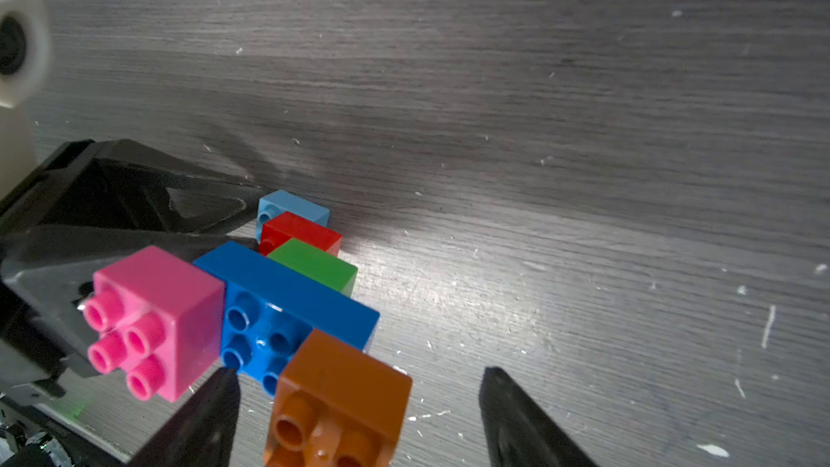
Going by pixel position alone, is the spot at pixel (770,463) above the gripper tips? No.
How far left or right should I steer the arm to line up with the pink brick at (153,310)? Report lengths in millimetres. Left 60 mm.
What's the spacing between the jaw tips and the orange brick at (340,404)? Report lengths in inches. ~0.7 in.
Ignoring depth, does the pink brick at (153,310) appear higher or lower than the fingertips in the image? Higher.
